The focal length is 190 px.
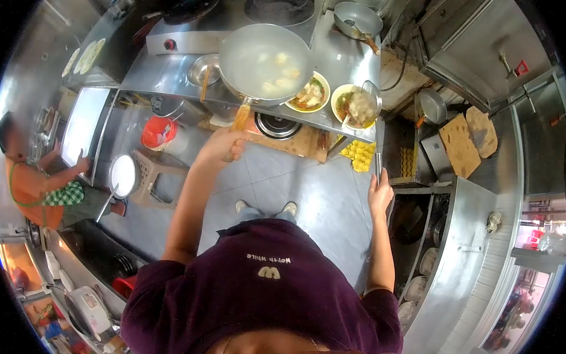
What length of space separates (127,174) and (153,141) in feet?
1.458

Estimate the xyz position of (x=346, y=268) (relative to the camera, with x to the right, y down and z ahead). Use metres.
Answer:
(0.494, 0.724, 1.344)

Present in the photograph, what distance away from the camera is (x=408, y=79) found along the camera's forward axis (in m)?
0.888

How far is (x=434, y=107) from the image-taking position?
896mm

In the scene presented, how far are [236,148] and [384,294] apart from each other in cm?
39.9

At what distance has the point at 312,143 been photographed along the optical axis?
3.892 ft

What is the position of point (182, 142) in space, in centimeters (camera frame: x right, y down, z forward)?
(-79.2, -26.6, 135.0)

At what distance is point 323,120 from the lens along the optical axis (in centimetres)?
67.7

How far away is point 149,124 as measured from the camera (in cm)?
116.4

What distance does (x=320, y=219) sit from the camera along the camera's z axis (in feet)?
4.589

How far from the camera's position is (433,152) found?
2.698 feet

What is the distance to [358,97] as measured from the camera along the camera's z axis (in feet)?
2.003

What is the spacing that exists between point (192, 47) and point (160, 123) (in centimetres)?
86.4

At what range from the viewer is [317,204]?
1417 mm

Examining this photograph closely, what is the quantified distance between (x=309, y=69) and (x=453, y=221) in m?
0.836

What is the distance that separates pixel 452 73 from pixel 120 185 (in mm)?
1736

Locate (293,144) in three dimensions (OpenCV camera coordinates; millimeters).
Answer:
(66, -198, 1170)
